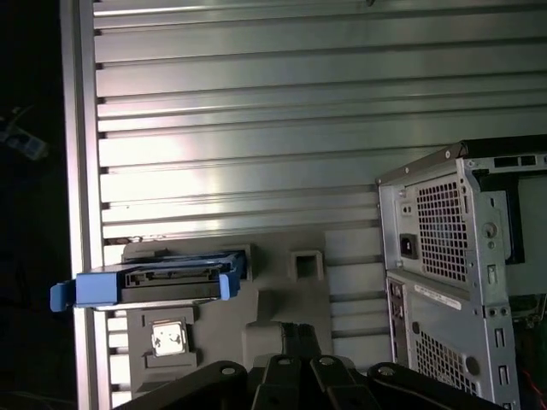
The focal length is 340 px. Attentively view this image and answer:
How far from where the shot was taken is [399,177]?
31.2cm

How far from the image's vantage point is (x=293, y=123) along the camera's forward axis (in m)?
0.382

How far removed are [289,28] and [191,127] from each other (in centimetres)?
16.1

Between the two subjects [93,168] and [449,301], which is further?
[93,168]

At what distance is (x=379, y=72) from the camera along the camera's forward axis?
38.6cm

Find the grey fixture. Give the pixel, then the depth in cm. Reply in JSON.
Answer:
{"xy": [282, 294], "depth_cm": 36.5}

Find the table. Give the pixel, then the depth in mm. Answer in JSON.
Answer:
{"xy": [255, 127], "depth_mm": 381}

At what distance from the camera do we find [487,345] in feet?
0.656

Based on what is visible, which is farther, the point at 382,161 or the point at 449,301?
the point at 382,161

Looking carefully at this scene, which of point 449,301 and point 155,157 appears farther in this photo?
point 155,157

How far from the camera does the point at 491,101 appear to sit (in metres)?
0.387

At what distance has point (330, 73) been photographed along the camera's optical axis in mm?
385

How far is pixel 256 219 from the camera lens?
14.80 inches

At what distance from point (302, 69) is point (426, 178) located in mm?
192

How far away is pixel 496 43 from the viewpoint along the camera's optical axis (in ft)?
1.282

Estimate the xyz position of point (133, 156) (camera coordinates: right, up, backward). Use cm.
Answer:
(-15.7, 5.9, -37.7)

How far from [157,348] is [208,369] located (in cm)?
27.8

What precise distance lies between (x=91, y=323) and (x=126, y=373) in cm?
6.7

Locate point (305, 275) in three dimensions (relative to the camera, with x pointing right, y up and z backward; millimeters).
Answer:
(34, -70, -358)
